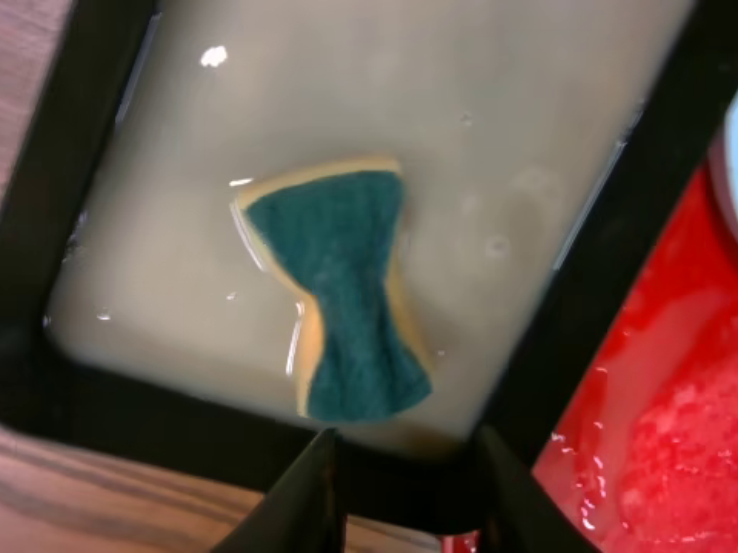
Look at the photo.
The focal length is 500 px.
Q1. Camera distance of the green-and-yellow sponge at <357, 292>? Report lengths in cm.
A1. 18.1 cm

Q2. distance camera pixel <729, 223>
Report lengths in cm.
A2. 21.3 cm

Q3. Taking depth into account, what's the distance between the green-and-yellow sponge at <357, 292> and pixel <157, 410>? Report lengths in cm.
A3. 8.1 cm

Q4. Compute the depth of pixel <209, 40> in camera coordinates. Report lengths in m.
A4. 0.166 m

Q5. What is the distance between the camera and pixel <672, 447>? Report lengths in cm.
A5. 24.2 cm

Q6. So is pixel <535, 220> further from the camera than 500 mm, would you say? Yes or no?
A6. No

